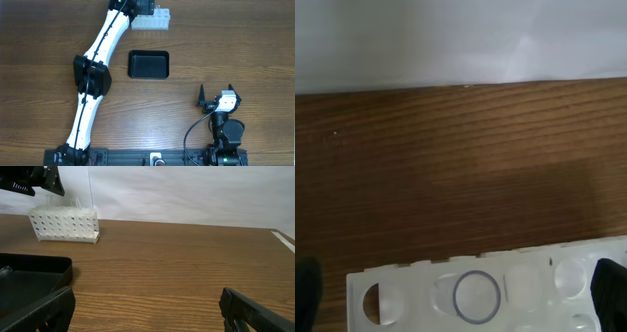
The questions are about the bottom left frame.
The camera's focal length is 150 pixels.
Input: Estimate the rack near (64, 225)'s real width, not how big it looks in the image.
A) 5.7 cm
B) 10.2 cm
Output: B
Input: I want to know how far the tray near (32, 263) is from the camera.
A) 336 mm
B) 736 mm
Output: A
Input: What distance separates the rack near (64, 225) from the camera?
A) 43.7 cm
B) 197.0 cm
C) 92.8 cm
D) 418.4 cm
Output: A
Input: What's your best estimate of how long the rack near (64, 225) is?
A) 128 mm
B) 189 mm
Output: B
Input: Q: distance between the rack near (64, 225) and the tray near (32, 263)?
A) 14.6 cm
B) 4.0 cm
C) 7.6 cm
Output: A
